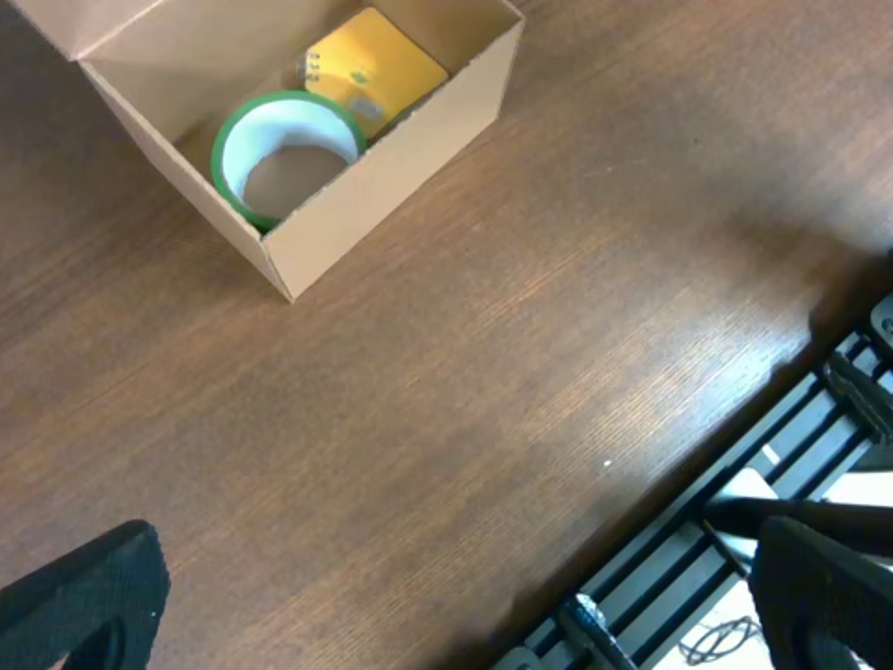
Input: Is the separation between the green tape roll near (289, 118) and the tool tip below 20 centimeters?
1: No 2: Yes
Output: 1
Input: I need to line up with the box near (177, 56). How far sideways?
1: right 16.4 centimeters 2: left 16.4 centimeters
Output: 2
Input: Given the wrist camera frame, should the end effector be moved up or down to point directly at the box near (177, 56)?
1: up 2: down
Output: 1
Input: Given the gripper's current pointing direction, how far ahead of the fingertips is the box near (177, 56)?
1: 58.4 centimeters 2: 30.4 centimeters
Output: 2
